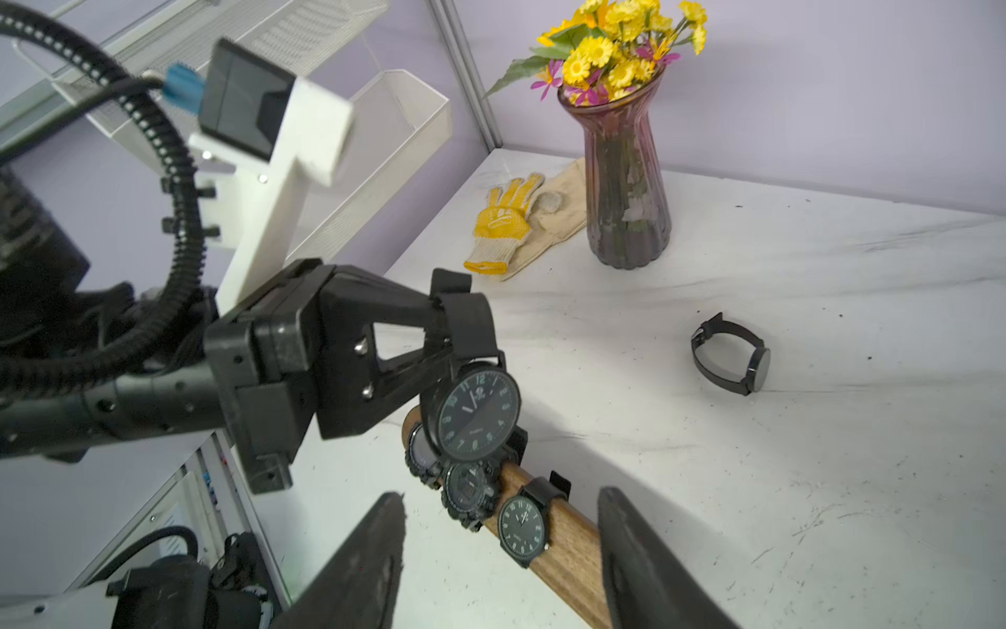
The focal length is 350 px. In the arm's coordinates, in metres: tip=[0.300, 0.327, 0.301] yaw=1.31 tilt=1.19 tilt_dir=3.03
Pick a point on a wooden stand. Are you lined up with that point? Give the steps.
Wooden stand: at (567, 566)
Spot straight below the gripper: (617, 587)
Offset right in the image: about -0.023 m
Offset up in the image: about 0.006 m
Image right, in the arm's axes = (cos(yaw), sin(yaw)) = (cos(1.31), sin(1.31)) = (0.258, 0.966)
Image up, in the arm's axes = (-sin(yaw), cos(yaw)) = (-0.966, 0.258)
Move = offset right * image right + offset up * image up = -0.023 * (0.258, 0.966) + 0.006 * (-0.966, 0.258) = (-0.012, -0.021) m
Target = tip + move = (0.300, 0.327) + (-0.012, -0.021) = (0.288, 0.306) m
Length of the move = sqrt((-0.012)^2 + (-0.021)^2) = 0.024 m
Lined up (within 0.02 m)? 0.024 >= 0.02, so no
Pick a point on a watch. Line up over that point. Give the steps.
Watch: at (714, 326)
Spot straight below the gripper: (617, 587)
Offset right in the image: about 0.143 m
Offset up in the image: about 0.201 m
Image right, in the arm's axes = (cos(yaw), sin(yaw)) = (cos(1.31), sin(1.31)) = (0.258, 0.966)
Image up, in the arm's axes = (-sin(yaw), cos(yaw)) = (-0.966, 0.258)
Move = offset right * image right + offset up * image up = 0.143 * (0.258, 0.966) + 0.201 * (-0.966, 0.258) = (-0.157, 0.190) m
Target = tip + move = (0.300, 0.327) + (-0.157, 0.190) = (0.143, 0.517) m
Length of the move = sqrt((-0.157)^2 + 0.190^2) = 0.246 m
Already lined up (within 0.02 m)? 0.246 >= 0.02, so no
